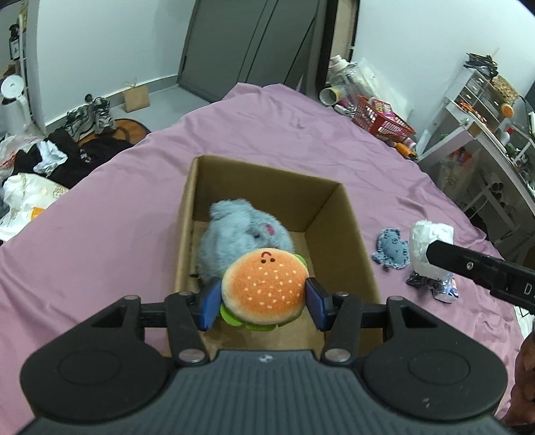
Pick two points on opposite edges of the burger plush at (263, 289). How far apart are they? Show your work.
Real size ≈ 5.2 cm
Edges: (258, 330), (269, 247)
Apparent size = √((269 − 258)² + (330 − 247)²) = 84 px
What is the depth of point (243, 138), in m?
0.403
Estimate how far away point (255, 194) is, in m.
0.261
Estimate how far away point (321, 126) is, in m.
0.505
